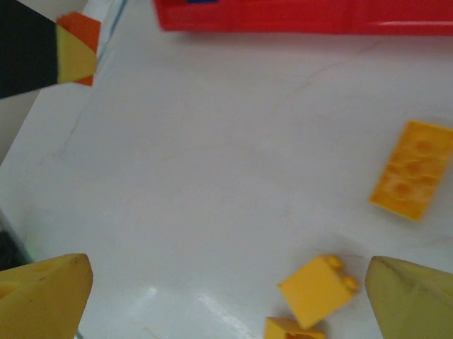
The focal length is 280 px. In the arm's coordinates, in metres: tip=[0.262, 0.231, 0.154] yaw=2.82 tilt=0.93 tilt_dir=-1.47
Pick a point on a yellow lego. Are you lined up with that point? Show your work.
Yellow lego: pixel (417, 164)
Where the gripper would land if it went straight down: (309, 270)
Error right in the picture: about 0.075 m
Error up in the picture: about 0.065 m
Picture right, in the arm's axes = (cos(yaw), sin(yaw)) = (cos(2.82), sin(2.82)) = (-0.949, 0.316)
Picture up, in the arm's axes = (-sin(yaw), cos(yaw)) = (-0.316, -0.949)
Move = error right * picture right + error up * picture up = 0.075 * (-0.949, 0.316) + 0.065 * (-0.316, -0.949) = (-0.092, -0.038) m
New position = tip + move = (0.262, 0.231) + (-0.092, -0.038) = (0.170, 0.193) m
Length of the move = sqrt((-0.092)^2 + (-0.038)^2) = 0.100 m
Lined up (within 0.02 m)? 0.100 >= 0.02, so no
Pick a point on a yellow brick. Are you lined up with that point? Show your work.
Yellow brick: pixel (279, 328)
Where the gripper would land if it went straight down: (309, 270)
Error right in the picture: about -0.025 m
Error up in the picture: about -0.038 m
Picture right, in the arm's axes = (cos(yaw), sin(yaw)) = (cos(2.82), sin(2.82)) = (-0.949, 0.316)
Picture up, in the arm's axes = (-sin(yaw), cos(yaw)) = (-0.316, -0.949)
Move = error right * picture right + error up * picture up = -0.025 * (-0.949, 0.316) + (-0.038) * (-0.316, -0.949) = (0.036, 0.028) m
New position = tip + move = (0.262, 0.231) + (0.036, 0.028) = (0.298, 0.259) m
Length of the move = sqrt(0.036^2 + 0.028^2) = 0.046 m
Lined up (within 0.02 m)? 0.046 >= 0.02, so no
